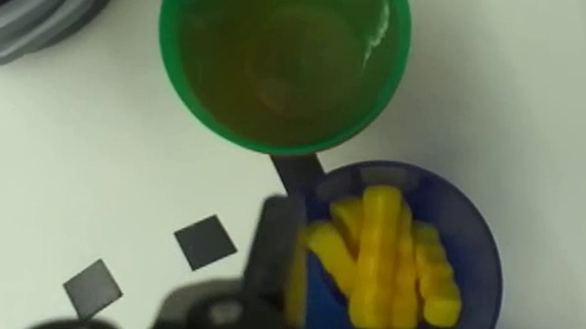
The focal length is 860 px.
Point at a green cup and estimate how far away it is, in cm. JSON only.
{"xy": [285, 2], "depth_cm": 34.1}
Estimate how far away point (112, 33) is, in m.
0.36
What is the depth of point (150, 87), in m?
0.36
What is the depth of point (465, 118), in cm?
35.3
